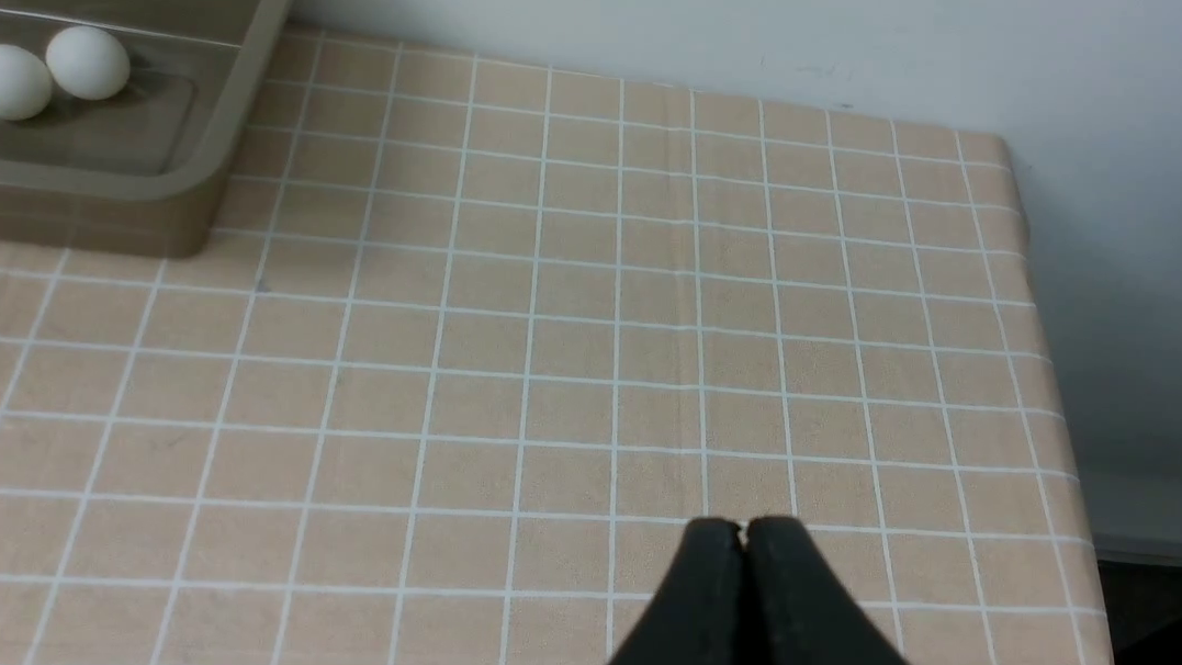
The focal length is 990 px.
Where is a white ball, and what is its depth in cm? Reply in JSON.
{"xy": [86, 55], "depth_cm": 55.2}
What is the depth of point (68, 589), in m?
0.432
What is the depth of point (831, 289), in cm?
61.1
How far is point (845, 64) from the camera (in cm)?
67.3
